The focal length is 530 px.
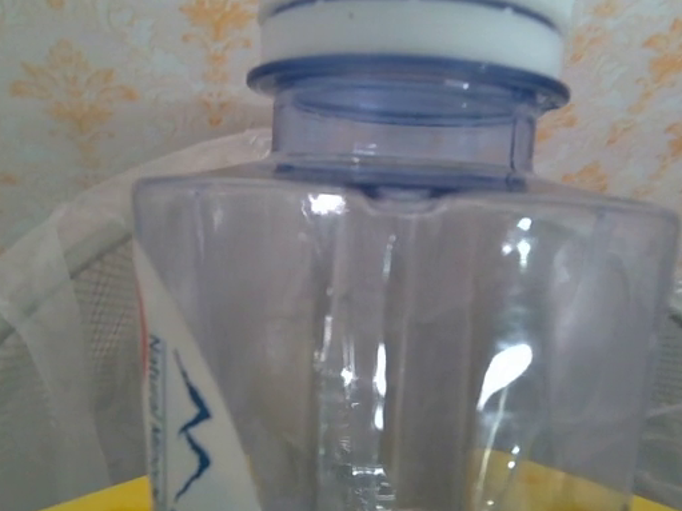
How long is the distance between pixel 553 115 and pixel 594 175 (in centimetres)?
8.8

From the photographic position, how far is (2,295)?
0.445 ft

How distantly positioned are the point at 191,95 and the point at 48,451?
0.204m

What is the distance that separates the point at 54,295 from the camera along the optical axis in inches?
5.74

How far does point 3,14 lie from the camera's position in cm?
24.5

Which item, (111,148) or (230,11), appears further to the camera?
(111,148)

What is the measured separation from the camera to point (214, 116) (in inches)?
12.13

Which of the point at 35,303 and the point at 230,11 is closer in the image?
the point at 35,303

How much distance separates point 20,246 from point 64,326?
0.082 feet

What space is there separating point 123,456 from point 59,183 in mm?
198

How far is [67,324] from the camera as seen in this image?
15.1cm

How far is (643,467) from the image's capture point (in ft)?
0.652

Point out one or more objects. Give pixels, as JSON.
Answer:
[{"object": "clear bottle", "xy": [397, 359]}]

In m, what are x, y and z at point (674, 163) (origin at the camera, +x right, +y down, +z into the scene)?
(0.273, -0.075, 0.426)

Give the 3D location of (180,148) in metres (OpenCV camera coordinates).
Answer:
(-0.096, -0.064, 0.320)

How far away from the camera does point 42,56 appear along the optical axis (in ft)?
0.862

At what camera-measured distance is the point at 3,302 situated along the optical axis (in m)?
0.136
